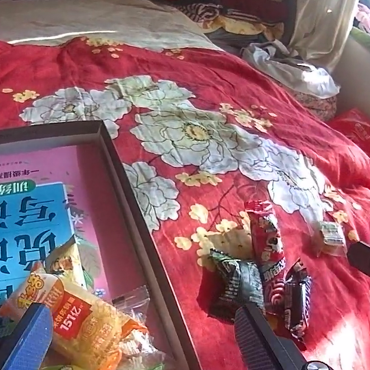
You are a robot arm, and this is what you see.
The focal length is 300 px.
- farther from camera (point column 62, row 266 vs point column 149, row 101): point column 149, row 101
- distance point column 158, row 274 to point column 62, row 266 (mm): 75
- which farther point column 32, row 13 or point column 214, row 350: point column 32, row 13
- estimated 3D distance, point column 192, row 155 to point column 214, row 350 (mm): 237
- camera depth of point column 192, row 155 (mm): 383
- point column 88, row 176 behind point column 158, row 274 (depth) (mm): 86
